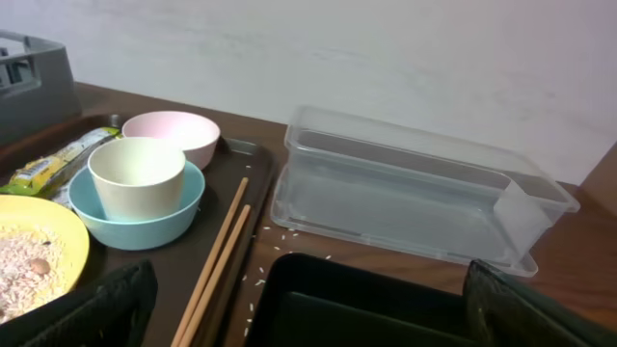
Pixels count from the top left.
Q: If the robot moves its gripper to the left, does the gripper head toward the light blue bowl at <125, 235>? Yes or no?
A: yes
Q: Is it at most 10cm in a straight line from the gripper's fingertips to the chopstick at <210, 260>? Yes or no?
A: no
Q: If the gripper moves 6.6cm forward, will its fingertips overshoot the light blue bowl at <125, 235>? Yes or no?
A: no
